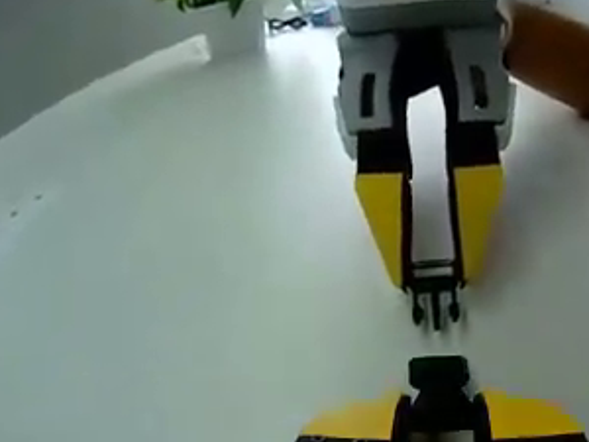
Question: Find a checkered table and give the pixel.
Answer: I can't tell, because I don't see any checkered table.

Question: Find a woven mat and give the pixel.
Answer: I can't tell, because I don't see any woven mat.

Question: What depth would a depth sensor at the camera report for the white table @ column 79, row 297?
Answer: Around 9.3 in

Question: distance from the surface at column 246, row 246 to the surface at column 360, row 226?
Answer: Around 2.7 in

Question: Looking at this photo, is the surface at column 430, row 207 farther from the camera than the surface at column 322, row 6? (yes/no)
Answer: No

